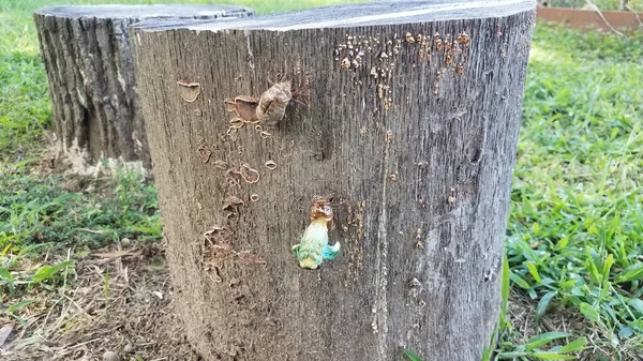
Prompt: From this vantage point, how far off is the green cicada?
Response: Approx. 45.0 cm.

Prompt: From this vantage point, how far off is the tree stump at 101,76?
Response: Approx. 78.0 cm.

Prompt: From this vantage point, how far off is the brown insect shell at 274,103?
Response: Approx. 43.9 cm.

